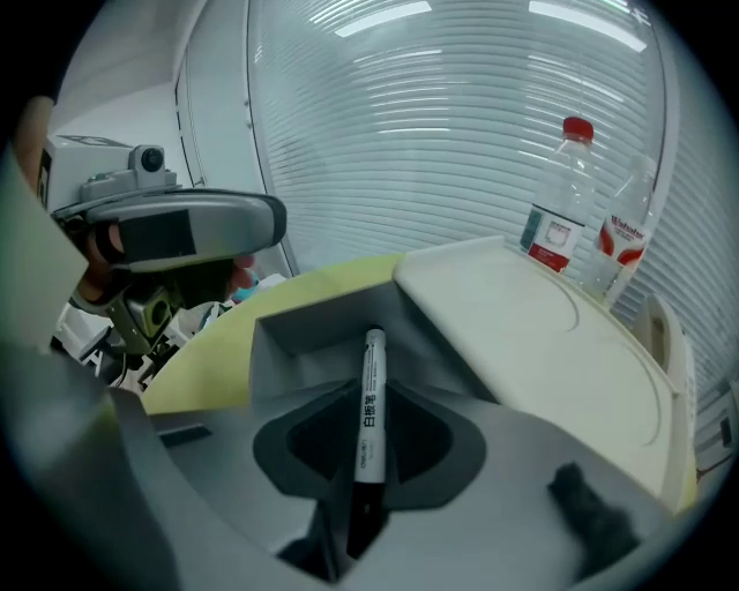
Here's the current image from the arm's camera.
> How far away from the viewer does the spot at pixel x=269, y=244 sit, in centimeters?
7.7 cm
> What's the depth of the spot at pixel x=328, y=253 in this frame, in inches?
26.7 in
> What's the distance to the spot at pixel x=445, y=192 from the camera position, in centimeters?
33.4 cm
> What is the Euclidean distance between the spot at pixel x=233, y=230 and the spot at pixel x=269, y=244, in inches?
0.7 in
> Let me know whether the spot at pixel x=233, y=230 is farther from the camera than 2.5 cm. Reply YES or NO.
YES
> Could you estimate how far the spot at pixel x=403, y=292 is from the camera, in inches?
5.7 in
